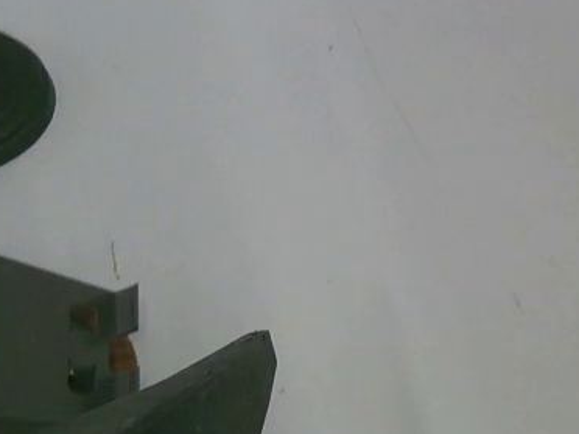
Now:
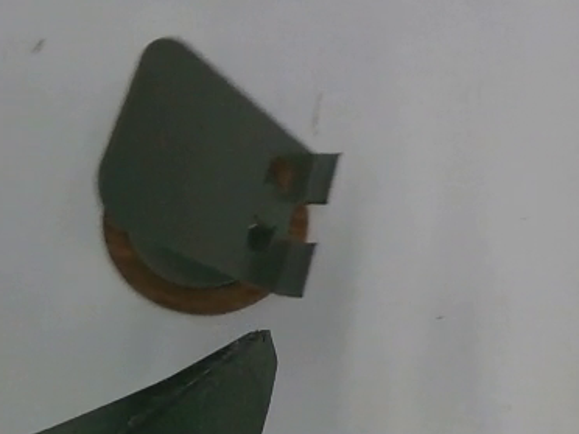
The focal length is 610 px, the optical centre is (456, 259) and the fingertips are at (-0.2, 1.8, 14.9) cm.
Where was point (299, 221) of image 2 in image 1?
[122, 355]
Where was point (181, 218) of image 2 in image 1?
out of view
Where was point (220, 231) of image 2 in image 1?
[37, 386]
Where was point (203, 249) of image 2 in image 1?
[22, 407]
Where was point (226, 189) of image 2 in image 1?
[30, 347]
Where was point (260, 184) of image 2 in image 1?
[66, 334]
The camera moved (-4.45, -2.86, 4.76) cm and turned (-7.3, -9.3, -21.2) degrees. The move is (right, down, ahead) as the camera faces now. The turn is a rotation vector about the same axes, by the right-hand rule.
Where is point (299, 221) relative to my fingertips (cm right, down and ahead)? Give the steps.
In image 1: (122, 355)
Lens distortion: small
Corrected for the turn = (122, 355) rotated by (7.3, 9.3, 21.2) degrees = (242, 174)
Disparity in x = 242 - 299 = -57 px
Pixels from centre = 242 - 456 = -214 px
Depth = (focal length * move right - pixels from centre * move ahead) / disparity = (610 * (-4.45) - (-214) * 4.76) / (-57) = (-2714.5 - (-1018.64)) / (-57) = -1695.86 / (-57) = 29.8 cm
Right of the camera = (x - centre x) * depth / focal length = (299 - 456) * 29.8 / 610 = -7.7 cm
Down from the camera = (y - centre y) * depth / focal length = (221 - 259) * 29.8 / 610 = -1.9 cm
Offset = (right, down, depth) - fingertips = (-7.7, -1.9, 29.8) - (-0.2, 1.8, 14.9) = (-7.5, -3.7, 14.9) cm
Would the fingertips close on that exact spot? no
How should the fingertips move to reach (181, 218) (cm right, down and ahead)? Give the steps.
In image 1: out of view, so can't triangulate
Depth ~ 20.9 cm
Right of the camera = (x - centre x) * depth / focal length = (181 - 456) * 20.9 / 610 = -9.4 cm
Down from the camera = (y - centre y) * depth / focal length = (218 - 259) * 20.9 / 610 = -1.4 cm
Offset = (right, down, depth) - fingertips = (-9.4, -1.4, 20.9) - (-0.2, 1.8, 14.9) = (-9.2, -3.2, 6.0) cm
Would the fingertips close on that exact spot? no
